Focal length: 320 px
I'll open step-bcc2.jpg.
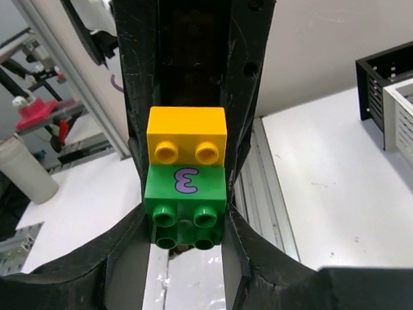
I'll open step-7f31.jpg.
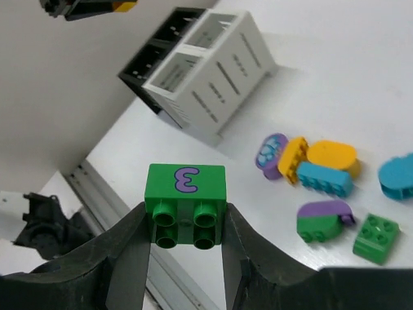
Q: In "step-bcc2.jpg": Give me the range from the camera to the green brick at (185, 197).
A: 12.5 cm
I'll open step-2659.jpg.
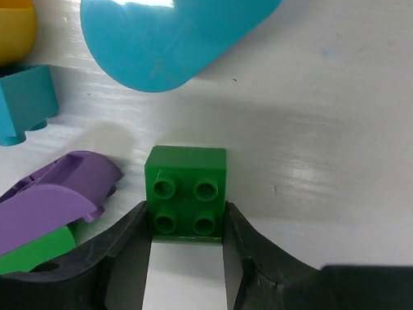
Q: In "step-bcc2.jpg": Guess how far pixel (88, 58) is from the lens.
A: 72.5 cm
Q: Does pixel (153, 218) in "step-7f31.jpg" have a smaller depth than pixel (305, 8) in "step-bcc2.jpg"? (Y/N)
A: Y
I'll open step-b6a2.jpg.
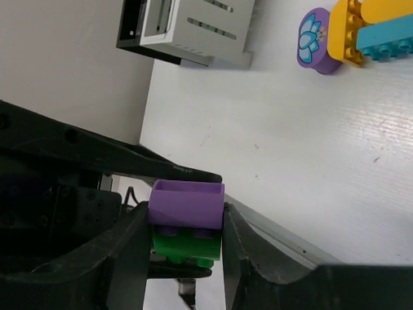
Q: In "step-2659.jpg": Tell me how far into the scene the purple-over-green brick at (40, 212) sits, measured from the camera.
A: 11.6 cm
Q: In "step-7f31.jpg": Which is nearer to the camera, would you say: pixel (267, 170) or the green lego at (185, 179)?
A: the green lego at (185, 179)
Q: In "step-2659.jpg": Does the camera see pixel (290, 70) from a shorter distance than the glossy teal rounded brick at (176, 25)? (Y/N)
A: N
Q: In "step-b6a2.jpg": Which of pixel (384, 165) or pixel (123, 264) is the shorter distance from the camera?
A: pixel (123, 264)
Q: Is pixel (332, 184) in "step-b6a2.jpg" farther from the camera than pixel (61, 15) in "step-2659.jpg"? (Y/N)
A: Y
